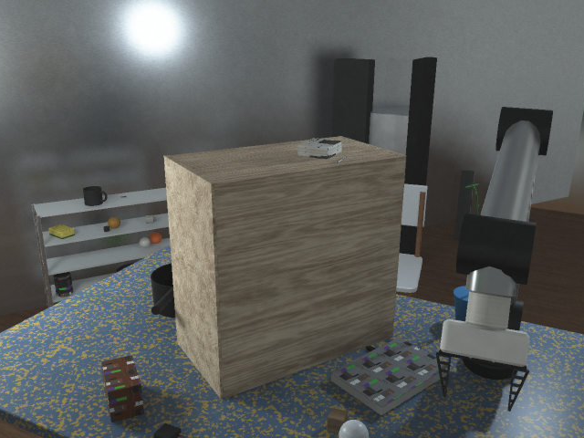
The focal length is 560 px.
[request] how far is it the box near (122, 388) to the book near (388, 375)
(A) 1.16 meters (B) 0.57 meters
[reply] B
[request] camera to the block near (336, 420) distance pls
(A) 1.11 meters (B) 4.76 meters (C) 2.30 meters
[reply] A
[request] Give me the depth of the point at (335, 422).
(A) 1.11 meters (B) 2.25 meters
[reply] A
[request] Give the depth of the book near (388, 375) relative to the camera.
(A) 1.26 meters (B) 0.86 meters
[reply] A
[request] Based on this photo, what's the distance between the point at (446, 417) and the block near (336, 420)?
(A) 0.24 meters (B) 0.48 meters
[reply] A
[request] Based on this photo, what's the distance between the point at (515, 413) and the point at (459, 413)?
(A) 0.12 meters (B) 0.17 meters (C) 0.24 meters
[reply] A
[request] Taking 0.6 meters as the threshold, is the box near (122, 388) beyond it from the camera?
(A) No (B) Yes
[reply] B
